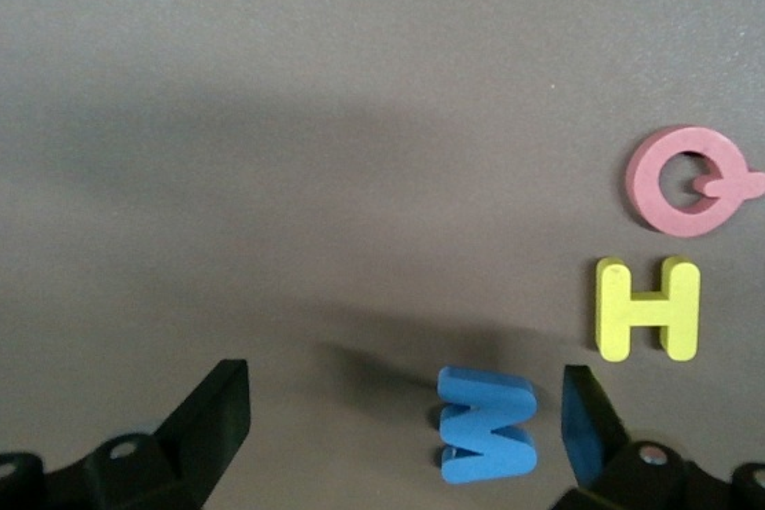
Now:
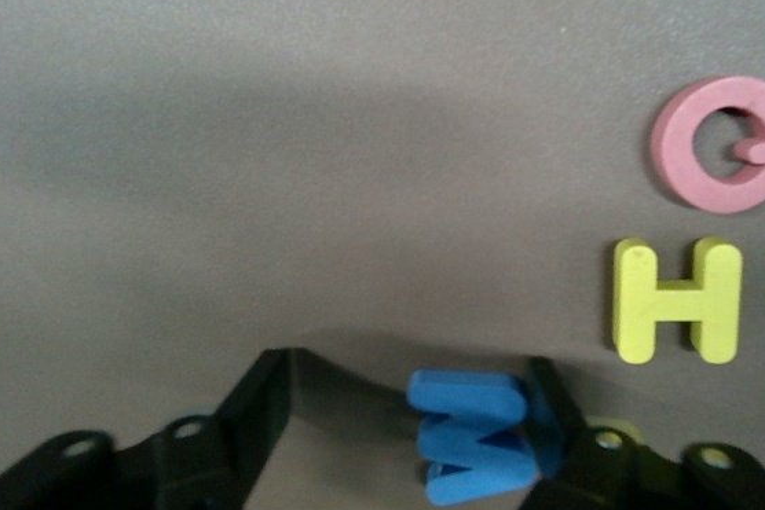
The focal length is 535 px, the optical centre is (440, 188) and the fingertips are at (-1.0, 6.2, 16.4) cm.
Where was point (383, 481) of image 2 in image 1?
[393, 453]
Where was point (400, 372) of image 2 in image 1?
[412, 358]
